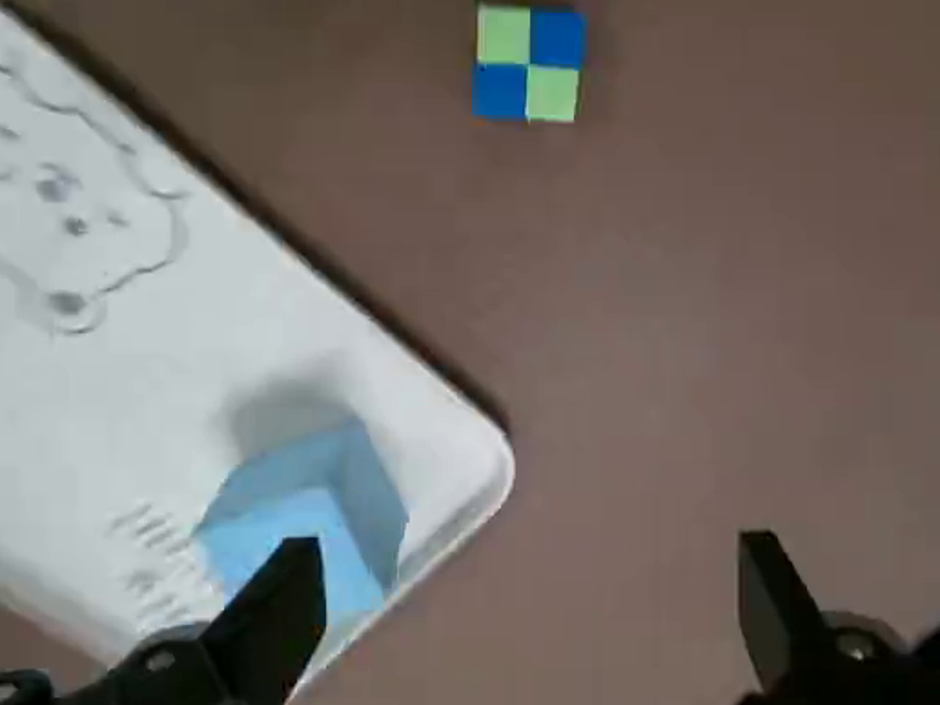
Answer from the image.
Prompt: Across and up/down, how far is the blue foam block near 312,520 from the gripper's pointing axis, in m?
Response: Go 0.096m to the left and 0.049m down.

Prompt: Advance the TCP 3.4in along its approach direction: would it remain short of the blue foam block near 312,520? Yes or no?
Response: Yes.

